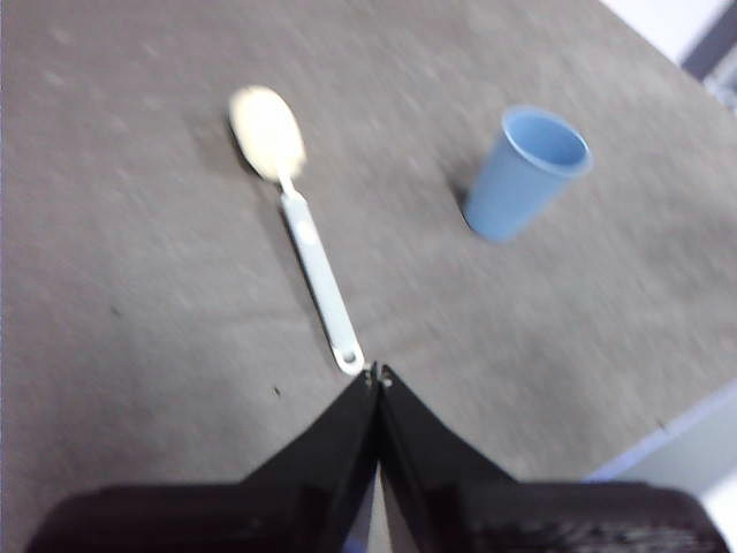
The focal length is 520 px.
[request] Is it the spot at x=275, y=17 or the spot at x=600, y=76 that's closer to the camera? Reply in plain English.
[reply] The spot at x=275, y=17 is nearer the lens.
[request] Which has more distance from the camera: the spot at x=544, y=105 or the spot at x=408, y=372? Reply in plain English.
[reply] It's the spot at x=544, y=105.
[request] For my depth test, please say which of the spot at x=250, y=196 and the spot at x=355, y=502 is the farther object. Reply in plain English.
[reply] I'd go with the spot at x=250, y=196.
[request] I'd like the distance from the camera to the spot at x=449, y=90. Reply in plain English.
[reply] The camera is 0.654 metres from the spot at x=449, y=90.
